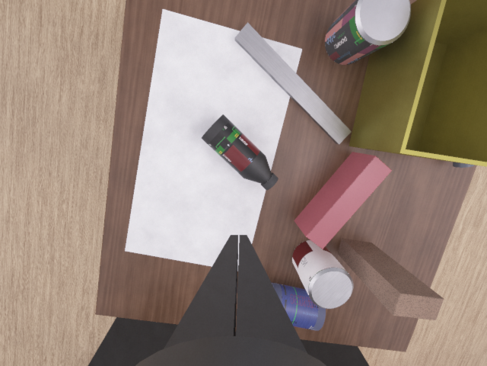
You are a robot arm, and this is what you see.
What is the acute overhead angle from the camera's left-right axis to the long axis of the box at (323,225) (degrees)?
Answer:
Approx. 52 degrees.
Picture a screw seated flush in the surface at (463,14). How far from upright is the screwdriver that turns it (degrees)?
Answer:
Approx. 90 degrees.
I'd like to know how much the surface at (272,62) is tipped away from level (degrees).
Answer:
Approx. 0 degrees.
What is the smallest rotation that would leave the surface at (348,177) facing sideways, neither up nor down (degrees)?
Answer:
Approx. 0 degrees.
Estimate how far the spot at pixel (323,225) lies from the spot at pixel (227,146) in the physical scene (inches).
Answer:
Approx. 7.9 in.
